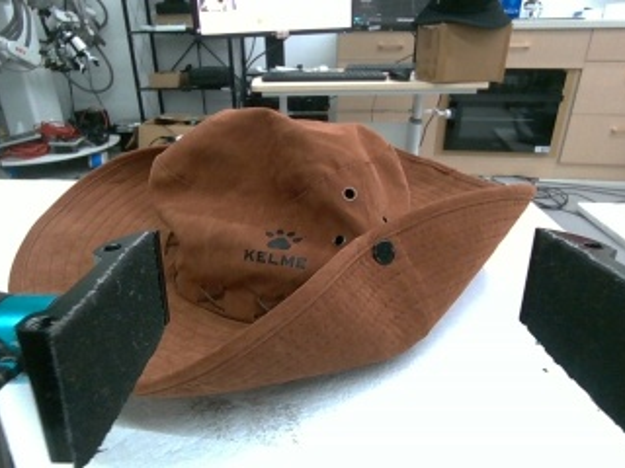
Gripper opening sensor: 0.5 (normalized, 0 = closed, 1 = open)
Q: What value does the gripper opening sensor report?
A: 0.5 (normalized).
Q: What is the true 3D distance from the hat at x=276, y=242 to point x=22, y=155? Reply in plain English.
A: Best guess: 300.1 cm.
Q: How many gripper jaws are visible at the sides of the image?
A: Two jaws.
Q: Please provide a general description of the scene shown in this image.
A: A brown brimmed item of headwear rests on a white surface between the dark jaws of a gripper. Behind it is an indoor workspace with a desk holding a keyboard and a cardboard box, along with screens, shelving and wooden cabinets. Robotic equipment is visible at the upper left.
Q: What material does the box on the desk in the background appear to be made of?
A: It appears to be made of cardboard.
